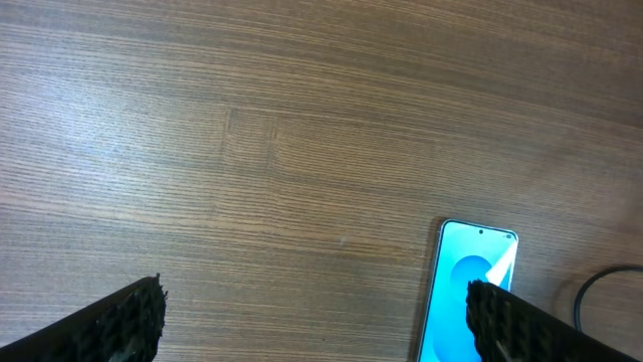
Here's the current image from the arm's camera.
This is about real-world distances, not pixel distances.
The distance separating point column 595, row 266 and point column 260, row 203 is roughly 31 centimetres.
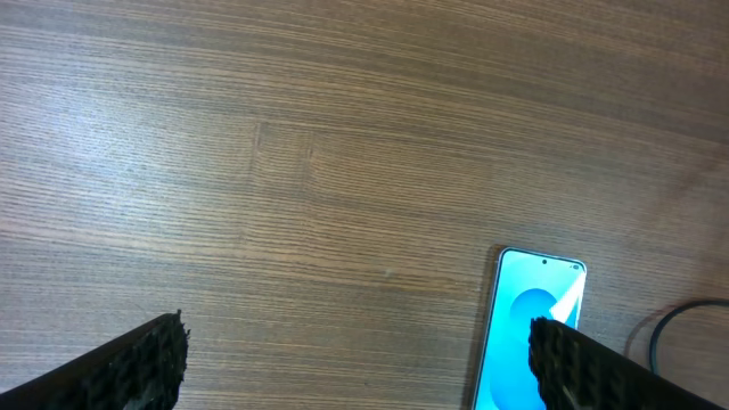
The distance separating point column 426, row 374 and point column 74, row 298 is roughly 24 centimetres.
